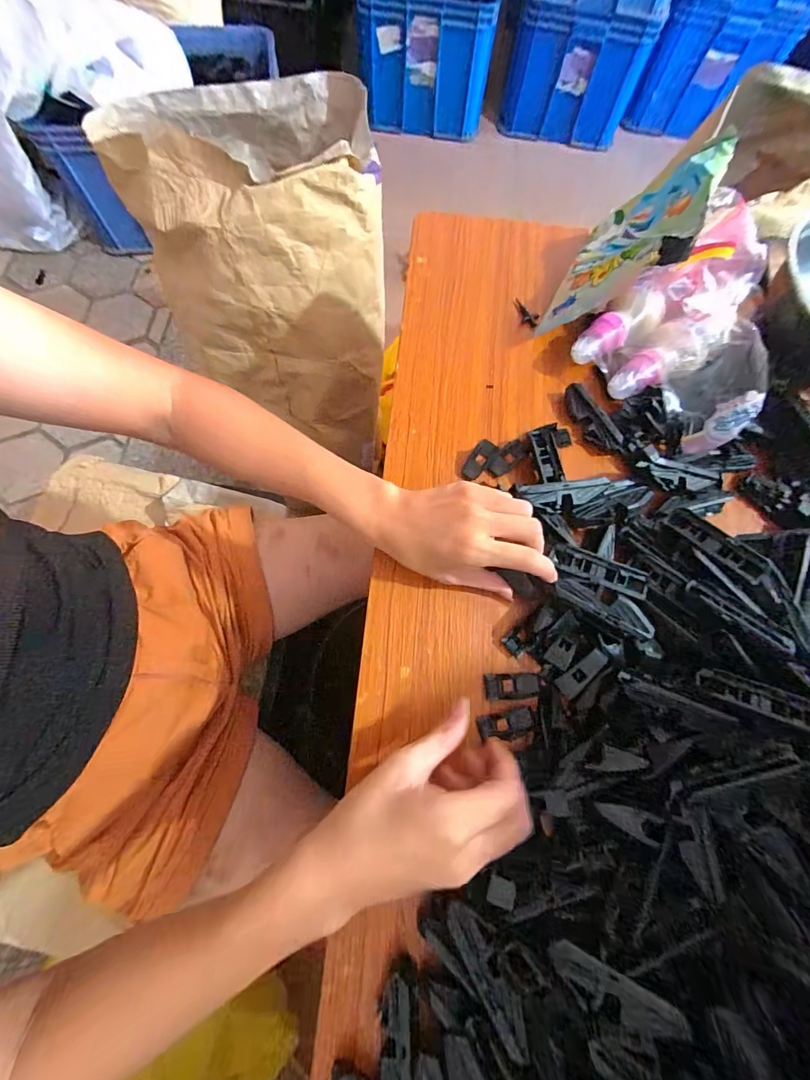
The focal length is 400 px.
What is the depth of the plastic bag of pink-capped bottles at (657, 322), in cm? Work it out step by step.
Edge pixels: (736, 191), (574, 362)
Real span ≈ 20.3 cm
Apparent span = sqrt((736 - 574)^2 + (362 - 191)^2) = 236 px
Depth = focal length * real span / apparent span = 400 * 20.3 / 236 = 34.4 cm
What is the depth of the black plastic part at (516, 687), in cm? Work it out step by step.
Edge pixels: (483, 688), (541, 685)
Real span ≈ 4.3 cm
Apparent span = sqrt((541 - 483)^2 + (688 - 685)^2) = 58 px
Depth = focal length * real span / apparent span = 400 * 4.3 / 58 = 29.7 cm
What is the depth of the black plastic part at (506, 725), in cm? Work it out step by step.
Edge pixels: (478, 732), (535, 714)
Real span ≈ 4.3 cm
Apparent span = sqrt((535 - 478)^2 + (732 - 714)^2) = 60 px
Depth = focal length * real span / apparent span = 400 * 4.3 / 60 = 28.7 cm
